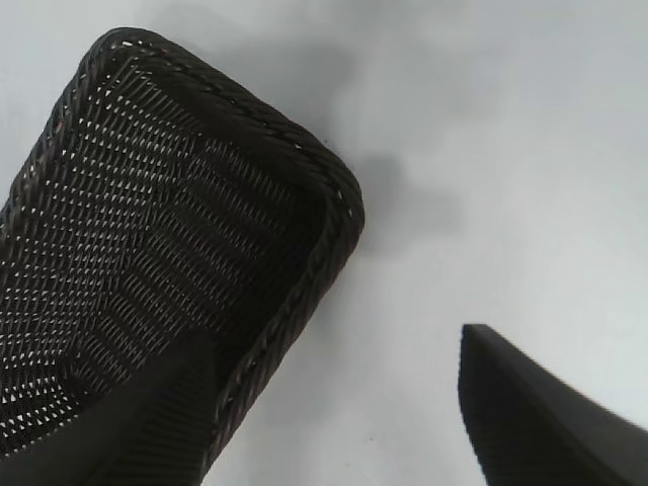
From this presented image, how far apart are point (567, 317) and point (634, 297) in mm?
36

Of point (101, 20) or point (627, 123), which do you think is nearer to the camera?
point (627, 123)

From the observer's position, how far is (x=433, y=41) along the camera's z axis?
34.7cm

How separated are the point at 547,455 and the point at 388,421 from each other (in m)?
0.26

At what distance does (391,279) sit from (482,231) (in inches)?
2.53

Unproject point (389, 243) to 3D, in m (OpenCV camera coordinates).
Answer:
(0.040, 0.008, 0.339)

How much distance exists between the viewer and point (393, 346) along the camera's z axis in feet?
1.08

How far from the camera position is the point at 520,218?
12.38 inches

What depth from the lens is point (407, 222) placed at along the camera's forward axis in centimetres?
33.6

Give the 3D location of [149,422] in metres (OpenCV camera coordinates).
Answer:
(-0.031, 0.034, 0.092)

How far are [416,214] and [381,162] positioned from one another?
0.04 meters

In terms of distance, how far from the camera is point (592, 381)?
0.29m

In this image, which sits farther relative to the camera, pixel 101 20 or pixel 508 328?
pixel 101 20

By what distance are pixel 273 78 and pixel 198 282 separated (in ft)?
0.52

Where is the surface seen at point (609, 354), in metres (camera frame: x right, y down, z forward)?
(0.156, 0.068, 0.291)

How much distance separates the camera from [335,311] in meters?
0.34

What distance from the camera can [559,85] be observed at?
317 millimetres

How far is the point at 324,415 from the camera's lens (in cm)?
33.8

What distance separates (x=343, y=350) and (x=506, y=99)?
0.19m

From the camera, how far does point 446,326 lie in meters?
0.32

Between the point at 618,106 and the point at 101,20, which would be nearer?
the point at 618,106
